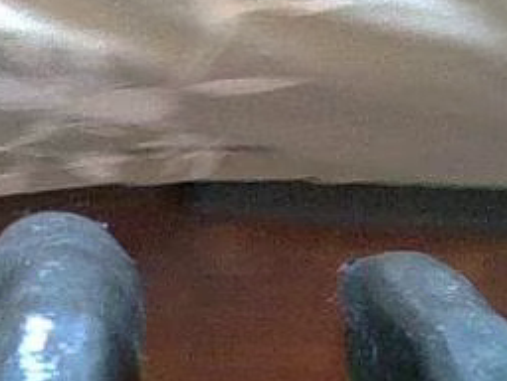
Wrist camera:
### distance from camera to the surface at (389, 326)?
roughly 0.082 meters

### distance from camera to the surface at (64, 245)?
roughly 0.084 meters

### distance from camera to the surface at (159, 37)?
roughly 0.278 meters

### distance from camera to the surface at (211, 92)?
roughly 0.315 meters

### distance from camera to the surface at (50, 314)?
roughly 0.068 meters

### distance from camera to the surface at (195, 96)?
roughly 0.316 meters

